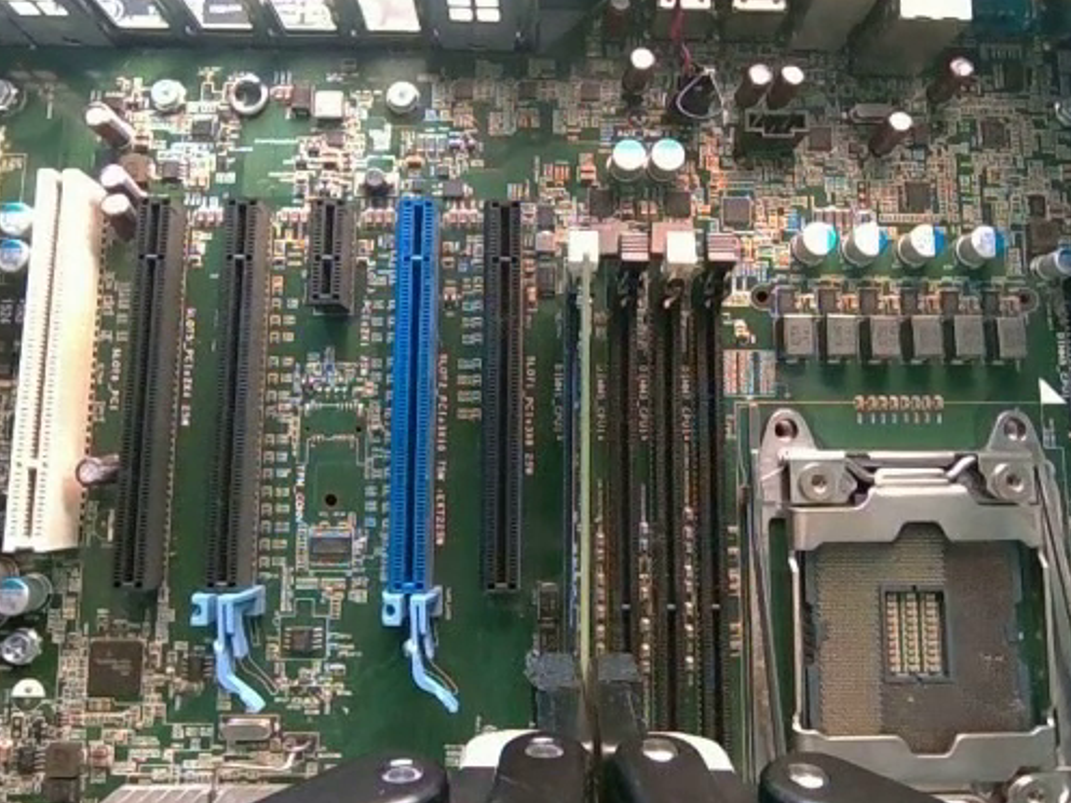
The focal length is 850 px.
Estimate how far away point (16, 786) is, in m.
0.188
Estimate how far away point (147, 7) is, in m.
0.202
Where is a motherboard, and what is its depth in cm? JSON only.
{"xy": [389, 385], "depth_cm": 20.4}
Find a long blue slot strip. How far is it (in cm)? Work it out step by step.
Pixel: (409, 592)
Edges: (401, 199), (421, 687)
Size in the image = √((421 - 401)² + (687 - 199)²) = 488 px
Actual size ≈ 11.0 cm
Distance = focal length · actual size / size in the image = 850 · 11.0 / 488 = 19.2 cm
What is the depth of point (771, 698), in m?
0.194
